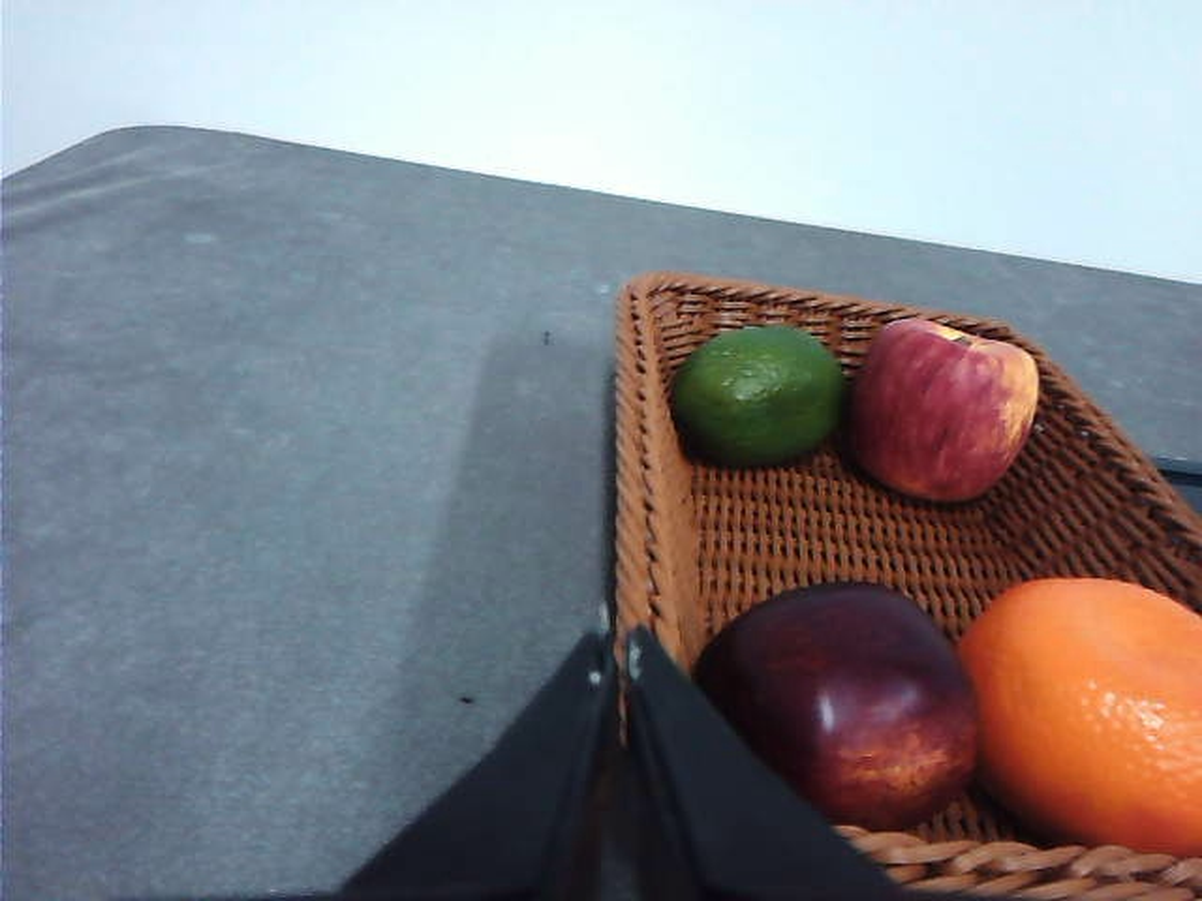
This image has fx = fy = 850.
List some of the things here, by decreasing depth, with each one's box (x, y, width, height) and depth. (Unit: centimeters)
green avocado: [670, 325, 175, 142]; 33.3 cm
red apple: [849, 319, 190, 182]; 32.9 cm
brown wicker basket: [616, 272, 586, 627]; 31.3 cm
orange fruit: [960, 578, 242, 278]; 20.6 cm
red apple: [695, 584, 282, 246]; 19.1 cm

